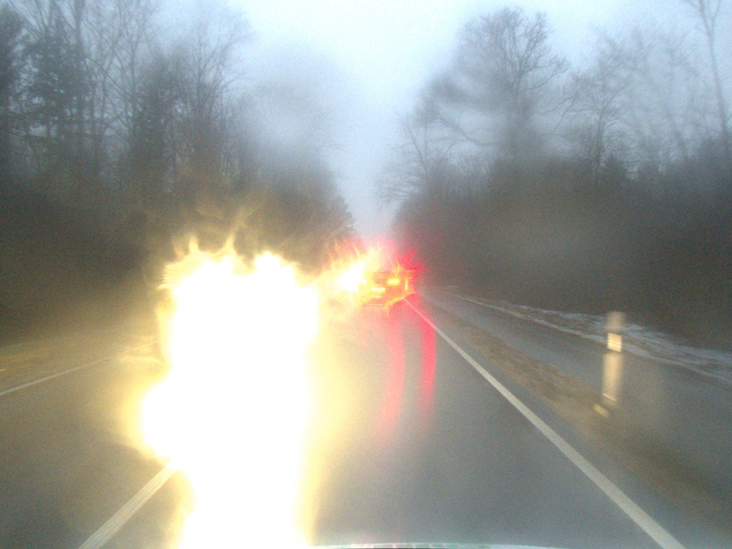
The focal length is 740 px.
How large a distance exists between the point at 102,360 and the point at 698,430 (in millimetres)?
10109

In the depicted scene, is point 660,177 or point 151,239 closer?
point 660,177

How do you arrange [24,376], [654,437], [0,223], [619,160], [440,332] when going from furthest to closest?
[619,160]
[0,223]
[440,332]
[24,376]
[654,437]

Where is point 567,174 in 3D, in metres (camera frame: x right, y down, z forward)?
(17.44, -8.24, 63.47)

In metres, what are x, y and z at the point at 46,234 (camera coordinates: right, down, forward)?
(-9.89, -1.17, 23.29)

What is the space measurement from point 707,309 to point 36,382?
1542cm

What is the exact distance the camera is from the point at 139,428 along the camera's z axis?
713cm

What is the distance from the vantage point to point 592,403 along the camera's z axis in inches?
346

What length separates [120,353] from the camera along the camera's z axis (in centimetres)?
1445

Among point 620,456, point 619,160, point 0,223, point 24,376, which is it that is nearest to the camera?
point 620,456

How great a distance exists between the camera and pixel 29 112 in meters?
26.3

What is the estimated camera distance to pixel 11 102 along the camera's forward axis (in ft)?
86.4

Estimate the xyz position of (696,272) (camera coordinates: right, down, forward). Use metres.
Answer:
(9.09, -0.04, 20.02)

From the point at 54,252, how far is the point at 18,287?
3.31m

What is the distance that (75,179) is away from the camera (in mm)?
40492

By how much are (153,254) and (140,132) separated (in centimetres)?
645

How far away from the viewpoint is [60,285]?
992 inches

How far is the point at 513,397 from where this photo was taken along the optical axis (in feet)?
30.1

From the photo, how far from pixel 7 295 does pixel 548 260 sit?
30.5 metres

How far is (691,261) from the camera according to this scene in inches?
804

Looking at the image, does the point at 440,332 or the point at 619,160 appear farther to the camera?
the point at 619,160

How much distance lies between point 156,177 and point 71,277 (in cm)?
1560
